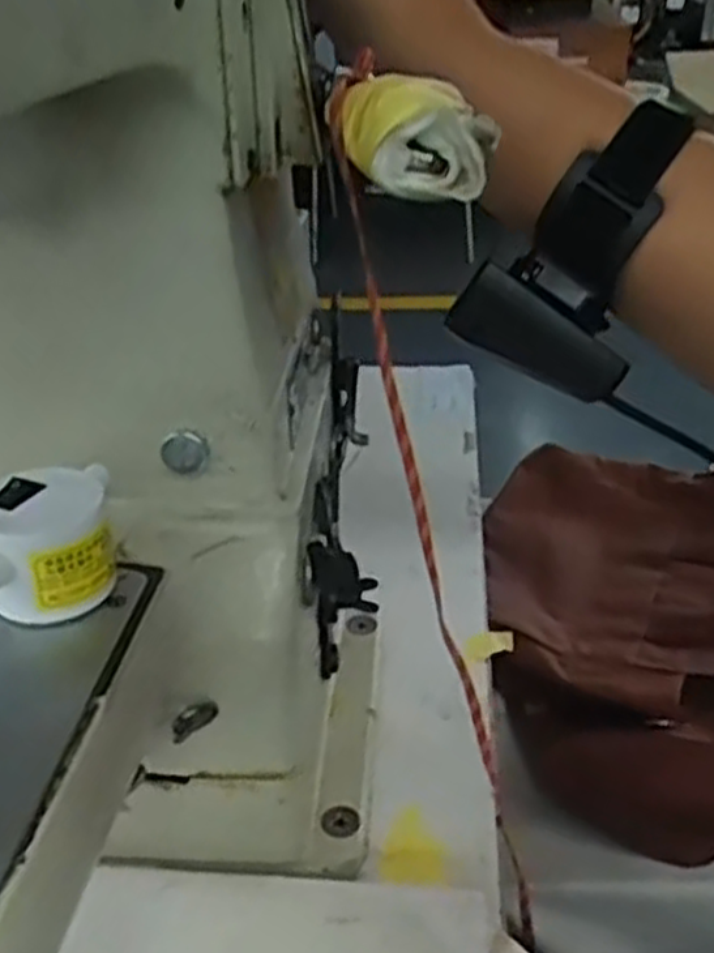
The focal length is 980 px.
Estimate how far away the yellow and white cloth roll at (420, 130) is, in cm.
27.5
